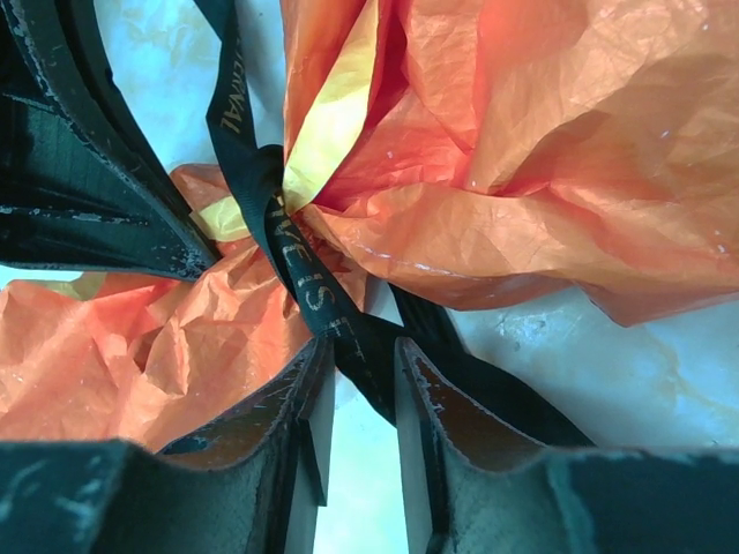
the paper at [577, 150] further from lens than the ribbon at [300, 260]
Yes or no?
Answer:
No.
